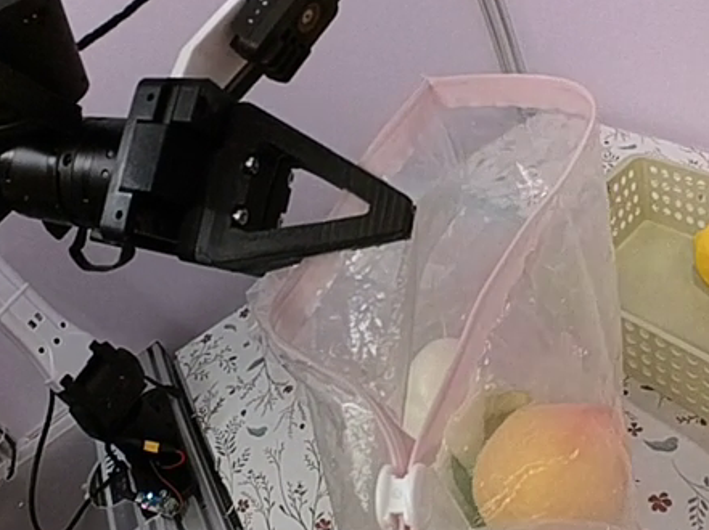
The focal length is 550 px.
### Which one is closer to the lens, point (16, 264) or point (391, 294), in this image? Use a full sentence.
Comparing point (16, 264) and point (391, 294), the smaller distance from the camera belongs to point (391, 294).

### Please compute the straight-line distance between point (269, 156) and point (143, 317). Use a full sentence.
Point (269, 156) and point (143, 317) sit about 61.3 cm from each other.

### Estimate the distance between the camera and point (269, 156). Use a full sentence.
Point (269, 156) appears at a camera distance of 21.3 cm.

### Report the depth value at point (241, 424). Use a full sentence.
The distance between the camera and point (241, 424) comes out to 56.3 cm.

### Is point (661, 301) nearer the camera than point (143, 317), or is it the reverse? Use a full sentence.
Comparing how far point (661, 301) and point (143, 317) are from the camera, the nearer is point (661, 301).

### How far into the scene is point (50, 375), counting from the camera? Use a full sentence.
In this image, the depth of point (50, 375) is roughly 46.0 cm.

